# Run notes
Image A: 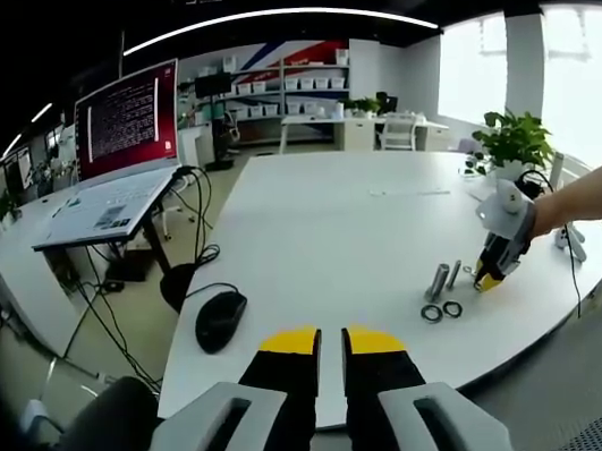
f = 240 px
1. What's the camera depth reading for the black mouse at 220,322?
30.4 centimetres
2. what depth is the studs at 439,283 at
31.9 centimetres
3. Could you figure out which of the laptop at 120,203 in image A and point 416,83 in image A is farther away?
point 416,83 in image A
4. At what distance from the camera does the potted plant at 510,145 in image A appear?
67.7 centimetres
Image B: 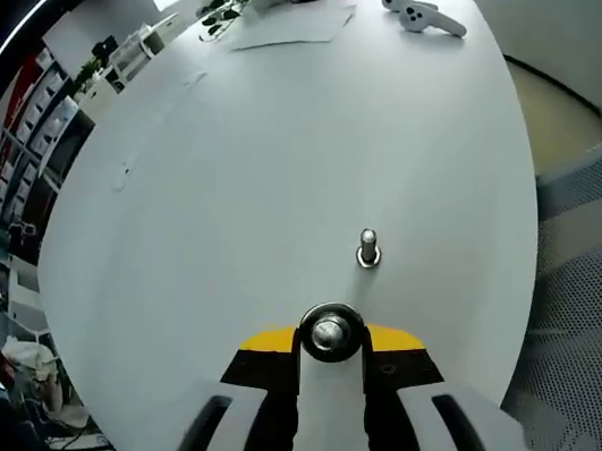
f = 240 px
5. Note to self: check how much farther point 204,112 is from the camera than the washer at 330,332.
21.5 centimetres
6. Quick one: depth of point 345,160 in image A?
107.4 centimetres
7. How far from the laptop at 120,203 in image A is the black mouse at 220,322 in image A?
27.7 centimetres
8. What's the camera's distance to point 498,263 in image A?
28.1 centimetres
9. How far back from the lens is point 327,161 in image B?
23.5 centimetres
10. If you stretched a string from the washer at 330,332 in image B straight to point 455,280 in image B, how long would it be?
11.6 centimetres
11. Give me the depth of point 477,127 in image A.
246.9 centimetres
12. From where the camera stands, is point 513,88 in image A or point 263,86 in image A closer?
point 513,88 in image A
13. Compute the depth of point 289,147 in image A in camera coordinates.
453.4 centimetres
